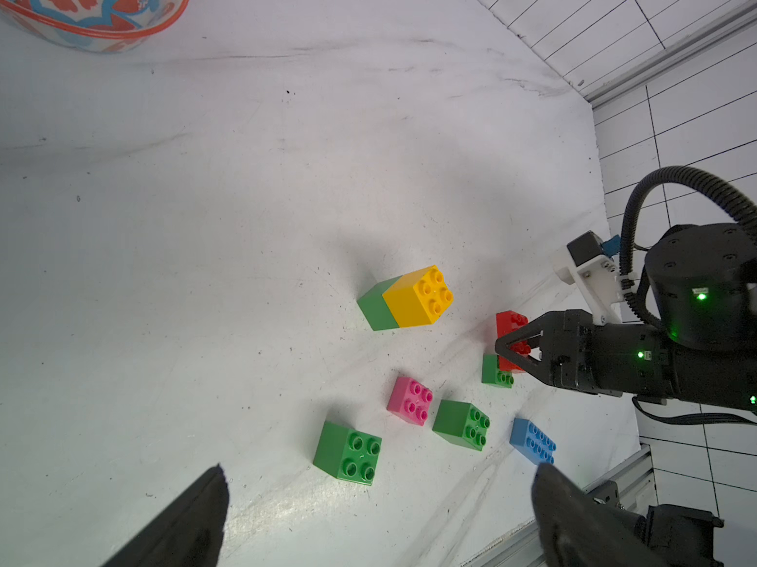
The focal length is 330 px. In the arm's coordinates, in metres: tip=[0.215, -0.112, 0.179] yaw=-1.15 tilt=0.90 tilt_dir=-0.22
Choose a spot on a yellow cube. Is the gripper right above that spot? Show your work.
Yellow cube: pixel (416, 298)
Going straight down, the gripper lands at: (222, 414)
Offset right in the picture ≈ 0.108 m
Offset up in the picture ≈ 0.075 m
Picture right, in the arm's axes = (cos(yaw), sin(yaw)) = (cos(-1.15), sin(-1.15)) = (0.408, -0.913)
Picture up, in the arm's axes = (-sin(yaw), cos(yaw)) = (0.913, 0.408)
Move = offset right * picture right + offset up * picture up = 0.108 * (0.408, -0.913) + 0.075 * (0.913, 0.408) = (0.113, -0.068) m
New position = tip + move = (0.215, -0.112) + (0.113, -0.068) = (0.328, -0.180) m
Distance to move = sqrt(0.113^2 + (-0.068)^2) = 0.132 m
Lined up (within 0.02 m)? 0.132 >= 0.02, so no
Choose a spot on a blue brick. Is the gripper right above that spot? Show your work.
Blue brick: pixel (530, 440)
Going straight down, the gripper lands at: (222, 414)
Offset right in the picture ≈ 0.344 m
Offset up in the picture ≈ -0.051 m
Picture right, in the arm's axes = (cos(yaw), sin(yaw)) = (cos(-1.15), sin(-1.15)) = (0.408, -0.913)
Picture up, in the arm's axes = (-sin(yaw), cos(yaw)) = (0.913, 0.408)
Move = offset right * picture right + offset up * picture up = 0.344 * (0.408, -0.913) + (-0.051) * (0.913, 0.408) = (0.094, -0.335) m
New position = tip + move = (0.215, -0.112) + (0.094, -0.335) = (0.309, -0.447) m
Distance to move = sqrt(0.094^2 + (-0.335)^2) = 0.348 m
Lined up (within 0.02 m)? 0.348 >= 0.02, so no
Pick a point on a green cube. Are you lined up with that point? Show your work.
Green cube: pixel (348, 450)
Going straight down, the gripper lands at: (222, 414)
Offset right in the picture ≈ 0.077 m
Offset up in the picture ≈ -0.024 m
Picture right, in the arm's axes = (cos(yaw), sin(yaw)) = (cos(-1.15), sin(-1.15)) = (0.408, -0.913)
Picture up, in the arm's axes = (-sin(yaw), cos(yaw)) = (0.913, 0.408)
Move = offset right * picture right + offset up * picture up = 0.077 * (0.408, -0.913) + (-0.024) * (0.913, 0.408) = (0.010, -0.080) m
New position = tip + move = (0.215, -0.112) + (0.010, -0.080) = (0.225, -0.192) m
Distance to move = sqrt(0.010^2 + (-0.080)^2) = 0.081 m
Lined up (within 0.02 m)? 0.081 >= 0.02, so no
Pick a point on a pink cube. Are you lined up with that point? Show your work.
Pink cube: pixel (410, 402)
Going straight down, the gripper lands at: (222, 414)
Offset right in the picture ≈ 0.154 m
Offset up in the picture ≈ 0.000 m
Picture right, in the arm's axes = (cos(yaw), sin(yaw)) = (cos(-1.15), sin(-1.15)) = (0.408, -0.913)
Picture up, in the arm's axes = (-sin(yaw), cos(yaw)) = (0.913, 0.408)
Move = offset right * picture right + offset up * picture up = 0.154 * (0.408, -0.913) + 0.000 * (0.913, 0.408) = (0.063, -0.141) m
New position = tip + move = (0.215, -0.112) + (0.063, -0.141) = (0.278, -0.253) m
Distance to move = sqrt(0.063^2 + (-0.141)^2) = 0.154 m
Lined up (within 0.02 m)? 0.154 >= 0.02, so no
